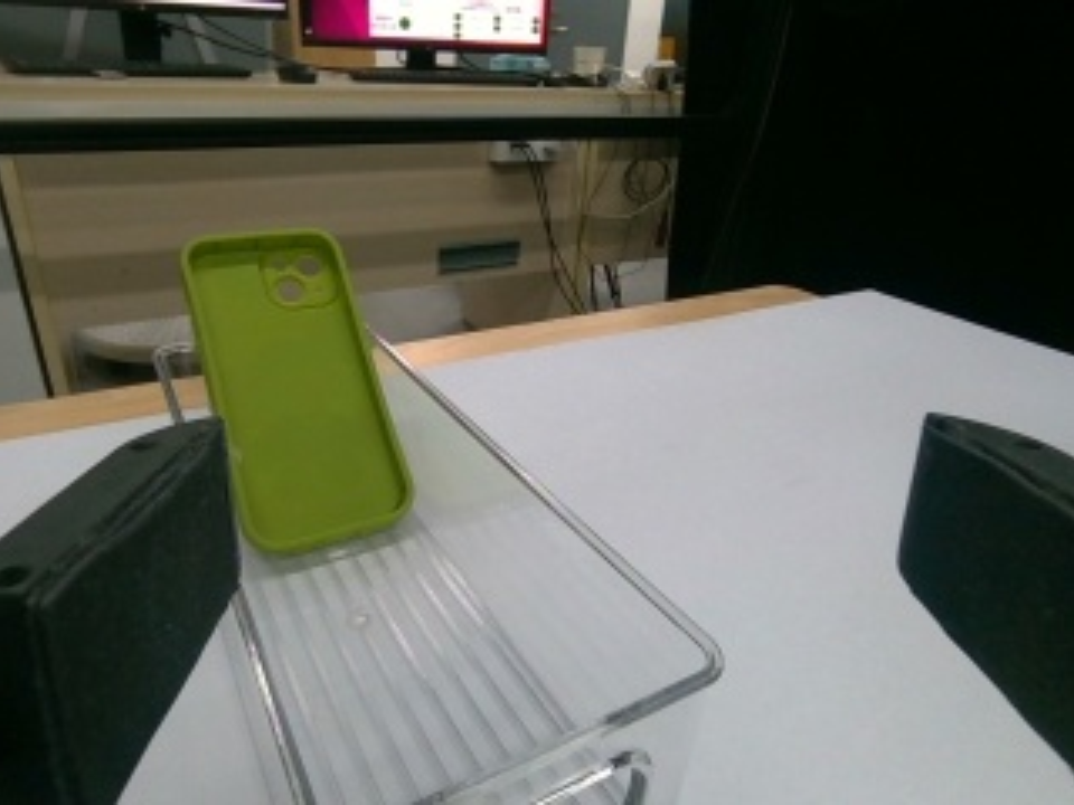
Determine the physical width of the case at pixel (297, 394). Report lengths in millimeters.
Just about 74 mm.
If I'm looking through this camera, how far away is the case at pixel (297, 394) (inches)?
The depth is 13.1 in.
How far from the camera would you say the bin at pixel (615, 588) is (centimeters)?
About 20.4 cm from the camera.
